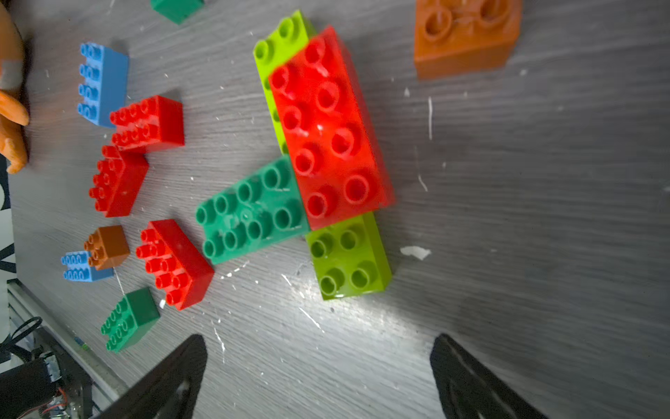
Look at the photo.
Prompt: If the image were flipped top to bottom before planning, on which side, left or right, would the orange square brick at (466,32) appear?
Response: Right.

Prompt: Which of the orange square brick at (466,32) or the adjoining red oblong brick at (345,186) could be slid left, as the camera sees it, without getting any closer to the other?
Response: The adjoining red oblong brick.

